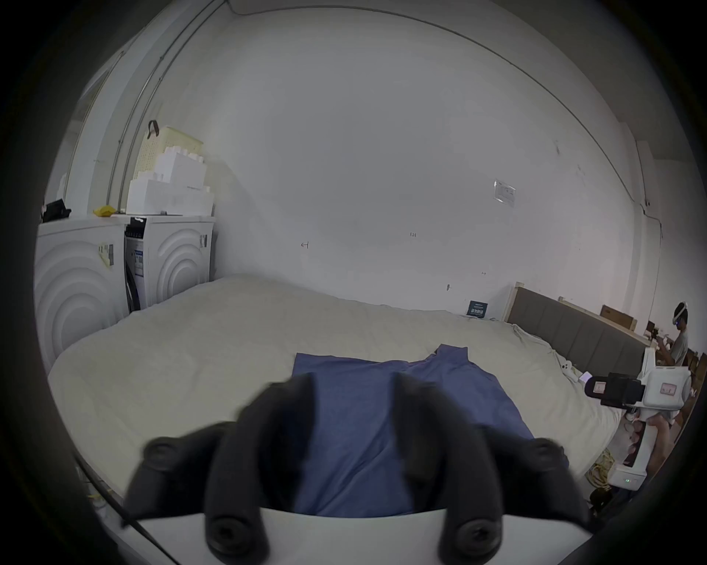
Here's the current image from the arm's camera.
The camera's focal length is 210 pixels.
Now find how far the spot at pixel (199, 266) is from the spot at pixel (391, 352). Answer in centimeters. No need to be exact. Looks like 113 cm.
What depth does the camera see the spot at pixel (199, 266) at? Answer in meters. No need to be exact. 1.00 m, roughly.
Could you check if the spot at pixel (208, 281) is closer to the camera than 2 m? Yes
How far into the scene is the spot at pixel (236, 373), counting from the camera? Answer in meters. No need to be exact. Roughly 0.42 m.
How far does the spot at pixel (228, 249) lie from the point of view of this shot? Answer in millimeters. Looks like 1231 mm.
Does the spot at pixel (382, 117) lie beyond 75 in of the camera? No
